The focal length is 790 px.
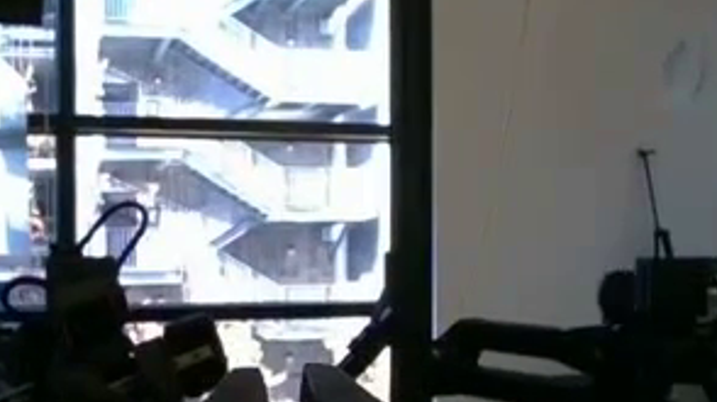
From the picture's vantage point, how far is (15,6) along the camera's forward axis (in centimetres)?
268.6

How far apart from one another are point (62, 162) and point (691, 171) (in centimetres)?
223.1

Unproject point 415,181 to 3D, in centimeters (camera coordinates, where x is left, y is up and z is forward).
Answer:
(-5.1, 1.8, 78.7)

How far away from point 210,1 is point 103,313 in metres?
2.547

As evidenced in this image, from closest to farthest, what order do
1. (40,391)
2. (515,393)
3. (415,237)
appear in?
(40,391), (415,237), (515,393)

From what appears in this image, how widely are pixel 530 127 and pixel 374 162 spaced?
0.688m

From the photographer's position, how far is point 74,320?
594mm

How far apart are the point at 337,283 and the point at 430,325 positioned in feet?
8.116

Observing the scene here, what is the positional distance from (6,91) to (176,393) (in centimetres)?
89.0

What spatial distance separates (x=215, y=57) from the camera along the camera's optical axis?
301.1 cm

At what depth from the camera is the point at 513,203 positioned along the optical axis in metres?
2.834

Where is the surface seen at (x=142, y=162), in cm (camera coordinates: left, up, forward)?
(82.7, 15.2, 295.2)

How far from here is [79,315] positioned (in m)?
0.597

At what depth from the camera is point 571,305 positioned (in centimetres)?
290.7

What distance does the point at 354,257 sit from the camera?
327.0 centimetres

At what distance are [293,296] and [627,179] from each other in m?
1.280

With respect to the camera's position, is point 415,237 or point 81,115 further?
point 81,115

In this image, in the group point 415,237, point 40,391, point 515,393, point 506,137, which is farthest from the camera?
point 506,137

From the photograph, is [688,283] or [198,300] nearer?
[688,283]

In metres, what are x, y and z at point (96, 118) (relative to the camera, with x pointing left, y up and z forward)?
(0.982, 0.314, 2.868)

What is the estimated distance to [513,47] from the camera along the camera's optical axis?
2802 millimetres

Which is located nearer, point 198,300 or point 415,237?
point 415,237

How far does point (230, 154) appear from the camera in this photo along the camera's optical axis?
307.5cm
